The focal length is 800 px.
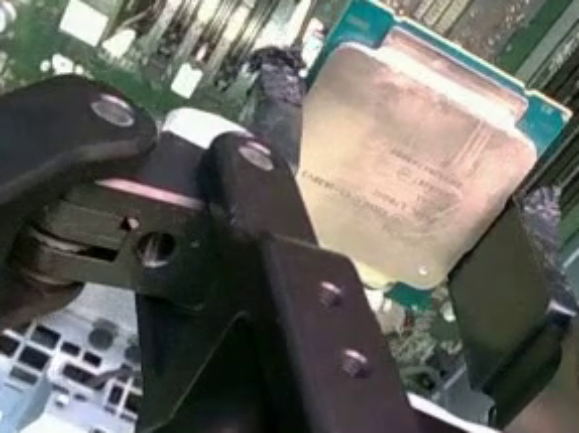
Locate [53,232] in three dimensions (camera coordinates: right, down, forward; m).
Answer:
(-0.029, 0.002, 0.101)

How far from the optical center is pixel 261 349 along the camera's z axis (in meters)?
0.081

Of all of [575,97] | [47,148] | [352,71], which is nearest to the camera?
[47,148]

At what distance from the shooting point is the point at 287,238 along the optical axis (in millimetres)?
97

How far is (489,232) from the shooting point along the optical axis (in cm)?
15.0

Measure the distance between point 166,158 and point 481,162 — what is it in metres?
0.060

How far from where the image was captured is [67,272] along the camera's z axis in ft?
0.336

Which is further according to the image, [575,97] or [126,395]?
[126,395]

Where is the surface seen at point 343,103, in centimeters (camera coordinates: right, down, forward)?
(0.9, -1.9, 13.7)

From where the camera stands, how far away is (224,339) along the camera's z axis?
91 millimetres

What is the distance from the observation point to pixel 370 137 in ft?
0.459

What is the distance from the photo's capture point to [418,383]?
0.330 meters

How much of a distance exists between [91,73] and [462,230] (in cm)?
16.8

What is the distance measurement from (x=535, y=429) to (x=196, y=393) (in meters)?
0.049

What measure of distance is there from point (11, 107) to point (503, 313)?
0.281 ft

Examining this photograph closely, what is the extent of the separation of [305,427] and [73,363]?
0.288 m

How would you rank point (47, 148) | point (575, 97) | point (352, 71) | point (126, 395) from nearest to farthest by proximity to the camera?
point (47, 148)
point (352, 71)
point (575, 97)
point (126, 395)

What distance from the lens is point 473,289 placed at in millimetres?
148

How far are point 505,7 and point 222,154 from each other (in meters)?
0.166

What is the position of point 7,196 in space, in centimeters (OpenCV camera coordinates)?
(-2.9, -0.2, 8.4)

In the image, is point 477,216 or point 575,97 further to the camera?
point 575,97

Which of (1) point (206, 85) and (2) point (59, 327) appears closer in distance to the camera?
(1) point (206, 85)

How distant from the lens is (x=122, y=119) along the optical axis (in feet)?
0.343
